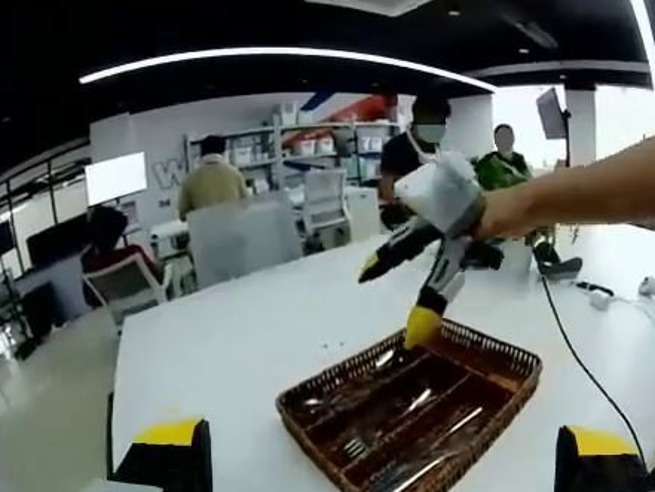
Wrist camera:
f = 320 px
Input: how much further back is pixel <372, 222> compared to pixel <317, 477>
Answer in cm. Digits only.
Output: 282.5
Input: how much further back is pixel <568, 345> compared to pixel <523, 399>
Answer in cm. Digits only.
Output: 10.9
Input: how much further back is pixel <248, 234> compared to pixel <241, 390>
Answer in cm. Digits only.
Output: 74.1
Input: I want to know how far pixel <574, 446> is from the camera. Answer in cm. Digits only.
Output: 6.2
